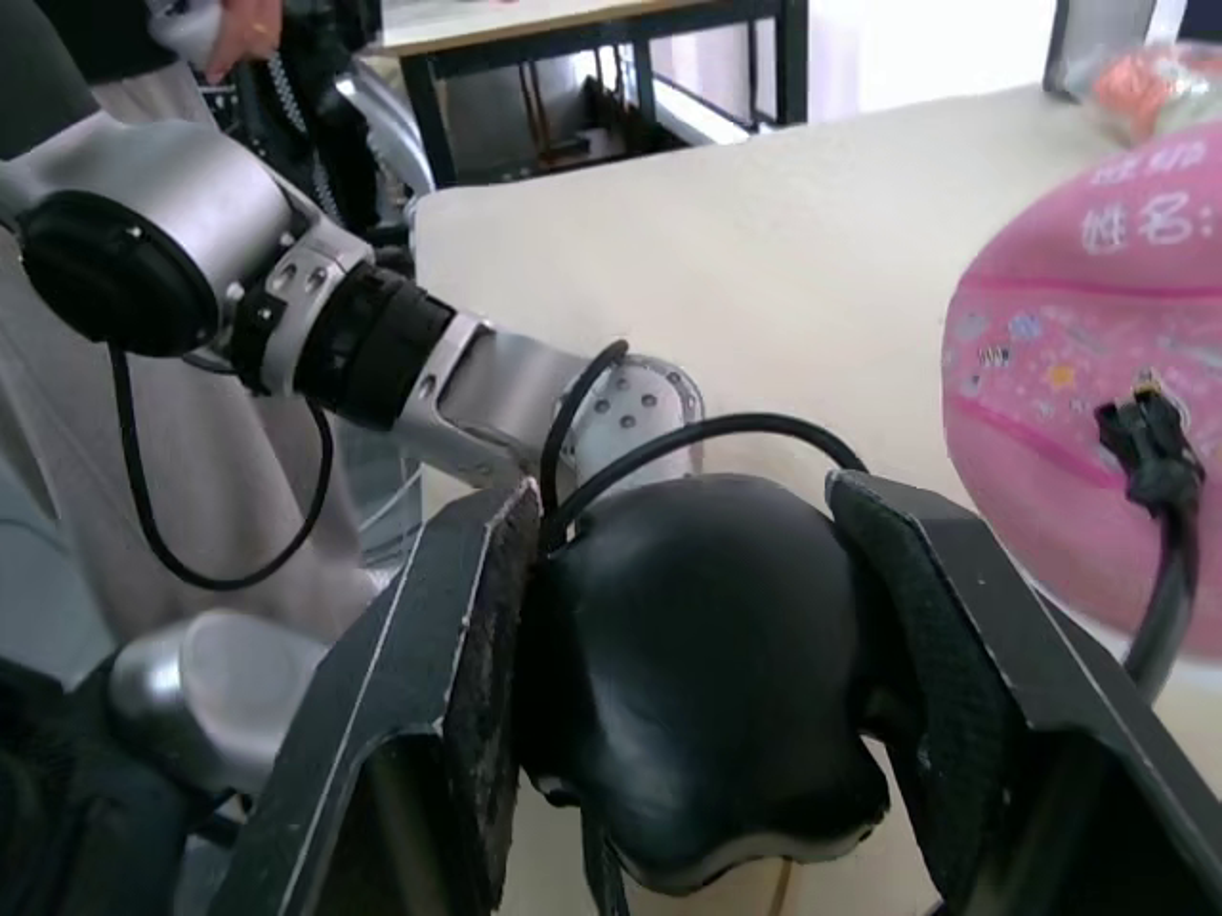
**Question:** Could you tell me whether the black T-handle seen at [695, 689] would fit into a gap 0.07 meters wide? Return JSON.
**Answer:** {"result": true}

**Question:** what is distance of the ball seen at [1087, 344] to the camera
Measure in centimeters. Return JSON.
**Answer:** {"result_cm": 21.9}

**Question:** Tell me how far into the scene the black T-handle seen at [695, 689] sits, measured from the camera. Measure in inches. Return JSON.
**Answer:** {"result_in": 2.8}

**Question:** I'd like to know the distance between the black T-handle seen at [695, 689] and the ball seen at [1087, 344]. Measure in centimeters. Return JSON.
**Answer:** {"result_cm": 20.8}

